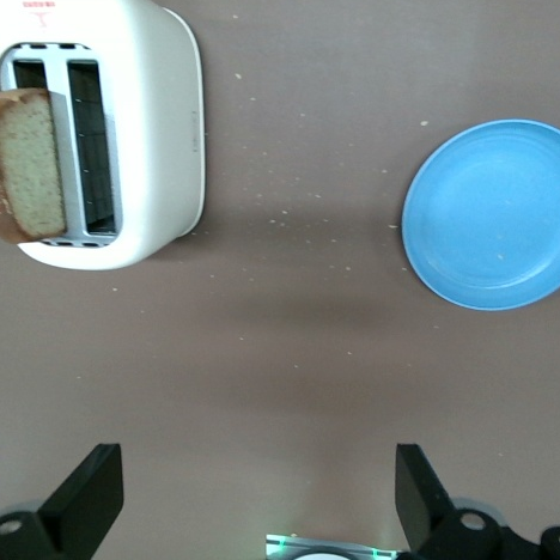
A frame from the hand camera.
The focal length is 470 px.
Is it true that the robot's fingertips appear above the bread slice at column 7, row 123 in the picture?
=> no
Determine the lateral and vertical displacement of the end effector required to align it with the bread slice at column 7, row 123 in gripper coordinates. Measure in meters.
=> left 0.174 m / up 0.150 m
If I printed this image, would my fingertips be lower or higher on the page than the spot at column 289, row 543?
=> higher
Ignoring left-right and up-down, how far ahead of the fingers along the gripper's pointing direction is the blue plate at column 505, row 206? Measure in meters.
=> 0.334 m
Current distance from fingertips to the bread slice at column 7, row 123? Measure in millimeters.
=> 274 mm
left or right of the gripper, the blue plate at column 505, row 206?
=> right
